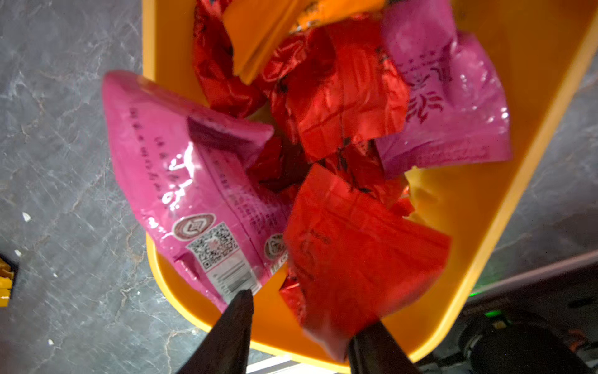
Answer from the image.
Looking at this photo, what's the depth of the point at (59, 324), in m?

The depth is 0.244 m.

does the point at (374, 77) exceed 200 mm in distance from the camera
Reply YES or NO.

NO.

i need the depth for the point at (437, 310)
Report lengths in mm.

Its depth is about 108 mm.

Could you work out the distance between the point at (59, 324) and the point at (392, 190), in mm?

Around 384 mm, point to point.

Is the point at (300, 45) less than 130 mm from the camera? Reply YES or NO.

YES.

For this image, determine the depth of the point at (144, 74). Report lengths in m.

Looks like 0.091 m.

